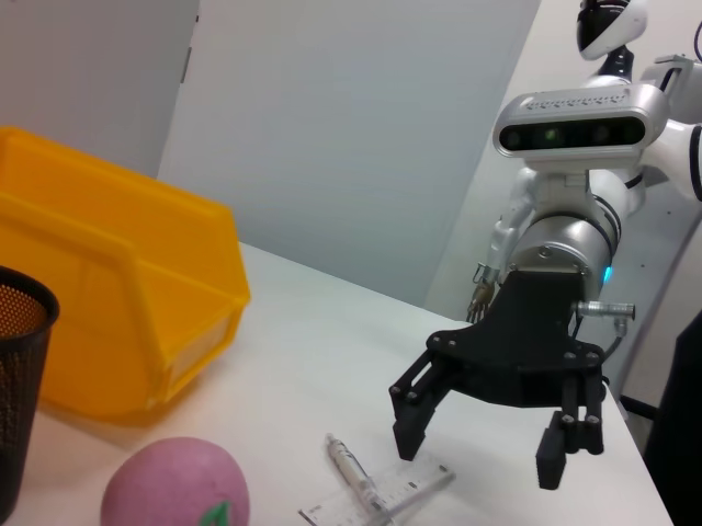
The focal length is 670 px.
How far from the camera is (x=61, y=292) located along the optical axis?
1.239 ft

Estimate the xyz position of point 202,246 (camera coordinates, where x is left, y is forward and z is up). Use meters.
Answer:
(0.103, 0.490, 0.014)

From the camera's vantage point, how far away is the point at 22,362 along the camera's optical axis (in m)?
0.28

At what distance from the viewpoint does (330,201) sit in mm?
882

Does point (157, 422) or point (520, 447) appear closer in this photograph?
point (157, 422)

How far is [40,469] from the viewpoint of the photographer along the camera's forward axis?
0.35 m

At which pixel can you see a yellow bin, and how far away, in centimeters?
(111, 297), 37.0 centimeters

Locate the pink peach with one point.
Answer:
[177, 487]

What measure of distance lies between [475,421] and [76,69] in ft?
1.54

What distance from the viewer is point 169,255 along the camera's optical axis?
496 mm

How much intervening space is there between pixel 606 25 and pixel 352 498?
1818 mm

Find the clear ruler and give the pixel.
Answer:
(419,484)

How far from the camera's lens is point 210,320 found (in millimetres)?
444

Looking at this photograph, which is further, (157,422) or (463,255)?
(463,255)

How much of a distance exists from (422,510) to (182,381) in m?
0.17

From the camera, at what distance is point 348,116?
0.85m

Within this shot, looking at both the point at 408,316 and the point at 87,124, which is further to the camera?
the point at 408,316

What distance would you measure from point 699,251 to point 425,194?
1.76 m

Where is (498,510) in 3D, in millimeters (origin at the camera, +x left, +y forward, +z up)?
(-105, 455, -166)

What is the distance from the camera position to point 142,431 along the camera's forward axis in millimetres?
412

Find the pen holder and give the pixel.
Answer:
(17, 374)
